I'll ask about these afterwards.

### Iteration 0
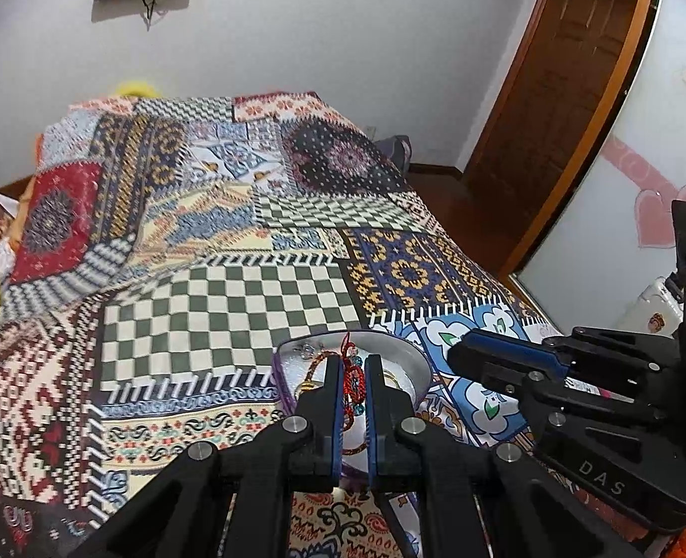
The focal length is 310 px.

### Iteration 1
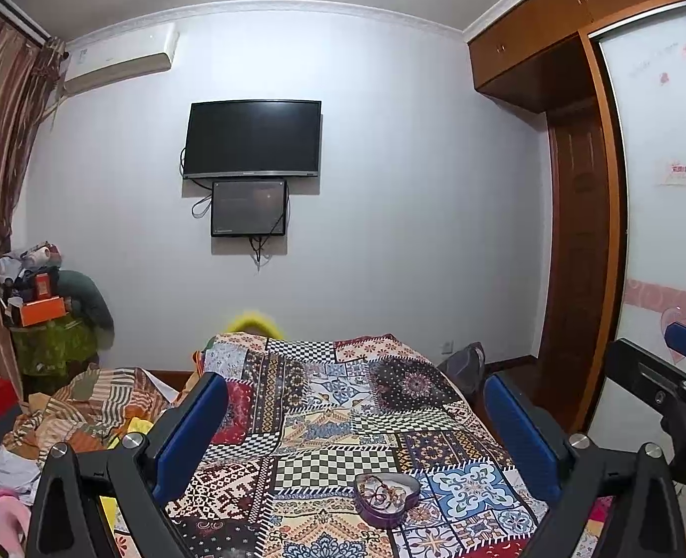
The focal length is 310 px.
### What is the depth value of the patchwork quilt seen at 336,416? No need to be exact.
0.70 m

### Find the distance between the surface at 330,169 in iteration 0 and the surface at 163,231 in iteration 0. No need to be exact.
0.35 m

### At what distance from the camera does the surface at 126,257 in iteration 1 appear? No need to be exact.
1.44 m

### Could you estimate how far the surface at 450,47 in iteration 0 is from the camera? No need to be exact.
1.31 m

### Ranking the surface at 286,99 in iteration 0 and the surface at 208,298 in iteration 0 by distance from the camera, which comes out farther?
the surface at 286,99 in iteration 0

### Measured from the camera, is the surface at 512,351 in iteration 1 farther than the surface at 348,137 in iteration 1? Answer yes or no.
yes

